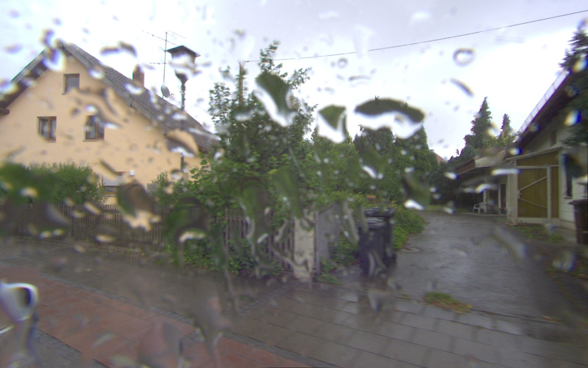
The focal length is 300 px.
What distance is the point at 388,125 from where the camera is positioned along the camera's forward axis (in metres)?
38.6

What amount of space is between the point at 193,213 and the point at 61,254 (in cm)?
365

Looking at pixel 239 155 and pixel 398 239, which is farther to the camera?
pixel 398 239

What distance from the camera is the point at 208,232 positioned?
5664mm

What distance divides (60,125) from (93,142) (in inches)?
77.9

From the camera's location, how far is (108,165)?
47.5 ft

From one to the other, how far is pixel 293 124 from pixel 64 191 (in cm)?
691

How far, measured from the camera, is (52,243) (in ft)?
27.2

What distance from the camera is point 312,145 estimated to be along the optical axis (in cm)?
1412

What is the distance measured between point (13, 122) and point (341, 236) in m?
17.9

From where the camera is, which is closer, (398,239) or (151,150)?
(398,239)

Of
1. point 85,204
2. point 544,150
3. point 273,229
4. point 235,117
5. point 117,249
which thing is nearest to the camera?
point 273,229

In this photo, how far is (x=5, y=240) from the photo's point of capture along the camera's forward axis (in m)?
8.93

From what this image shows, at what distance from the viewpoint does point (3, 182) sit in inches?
390

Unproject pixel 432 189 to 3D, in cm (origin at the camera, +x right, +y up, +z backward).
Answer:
(1345, 4, -2931)

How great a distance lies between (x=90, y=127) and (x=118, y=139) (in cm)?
177

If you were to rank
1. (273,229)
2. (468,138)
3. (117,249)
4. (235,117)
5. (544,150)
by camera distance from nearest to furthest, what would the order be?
(273,229) → (235,117) → (117,249) → (544,150) → (468,138)

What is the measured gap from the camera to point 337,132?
98.4ft

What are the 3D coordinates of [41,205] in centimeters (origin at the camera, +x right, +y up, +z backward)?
(-752, -45, -894)

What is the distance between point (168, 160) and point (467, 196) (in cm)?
2520

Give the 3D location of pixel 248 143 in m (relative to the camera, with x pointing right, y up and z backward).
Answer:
(-0.87, 0.84, -5.66)

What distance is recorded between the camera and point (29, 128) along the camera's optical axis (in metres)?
15.1

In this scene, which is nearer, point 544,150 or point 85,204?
point 85,204
